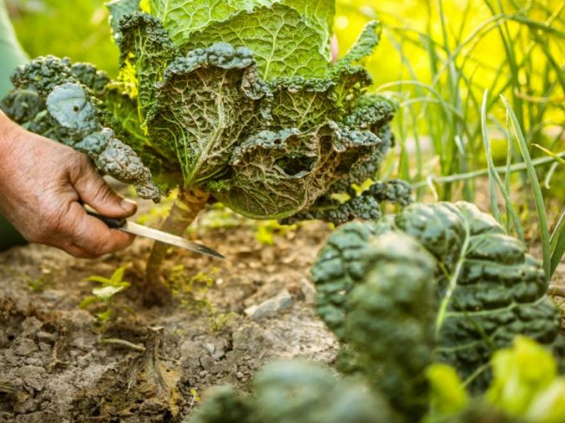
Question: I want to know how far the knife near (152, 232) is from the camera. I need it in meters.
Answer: 0.827 m

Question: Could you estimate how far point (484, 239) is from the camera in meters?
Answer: 0.642 m

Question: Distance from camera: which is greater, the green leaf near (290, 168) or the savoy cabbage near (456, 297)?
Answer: the green leaf

